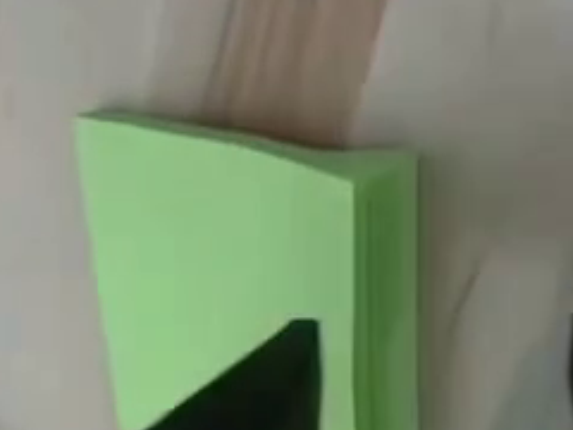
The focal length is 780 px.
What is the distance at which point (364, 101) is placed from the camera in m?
0.138

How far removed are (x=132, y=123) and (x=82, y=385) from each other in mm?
79

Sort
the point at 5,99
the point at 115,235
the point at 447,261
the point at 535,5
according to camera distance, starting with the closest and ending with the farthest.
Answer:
the point at 535,5 → the point at 447,261 → the point at 115,235 → the point at 5,99

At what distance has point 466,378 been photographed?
143mm

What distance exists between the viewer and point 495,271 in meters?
0.133

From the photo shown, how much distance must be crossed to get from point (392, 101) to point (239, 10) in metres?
0.035

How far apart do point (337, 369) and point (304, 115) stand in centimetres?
4.7

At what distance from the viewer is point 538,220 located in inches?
4.98

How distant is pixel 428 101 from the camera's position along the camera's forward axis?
5.17 inches

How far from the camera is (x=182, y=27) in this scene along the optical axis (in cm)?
15.6

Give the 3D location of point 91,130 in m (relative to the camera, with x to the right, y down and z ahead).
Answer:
(-0.041, -0.018, 0.169)

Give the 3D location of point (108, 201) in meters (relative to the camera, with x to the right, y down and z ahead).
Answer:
(-0.037, -0.003, 0.167)

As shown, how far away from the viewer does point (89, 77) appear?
0.174 meters

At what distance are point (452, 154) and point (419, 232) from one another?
0.017 m

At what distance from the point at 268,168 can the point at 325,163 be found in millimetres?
11

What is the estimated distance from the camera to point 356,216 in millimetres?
130

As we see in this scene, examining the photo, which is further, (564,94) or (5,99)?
(5,99)

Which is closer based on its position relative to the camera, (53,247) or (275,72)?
(275,72)

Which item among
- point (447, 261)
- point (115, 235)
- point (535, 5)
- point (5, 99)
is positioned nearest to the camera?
point (535, 5)

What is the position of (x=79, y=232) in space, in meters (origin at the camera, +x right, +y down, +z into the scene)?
(-0.048, 0.004, 0.190)

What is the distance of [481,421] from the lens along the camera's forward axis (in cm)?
14.4

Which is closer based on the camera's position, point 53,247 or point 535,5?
point 535,5

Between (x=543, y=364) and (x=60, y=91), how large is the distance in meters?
0.119
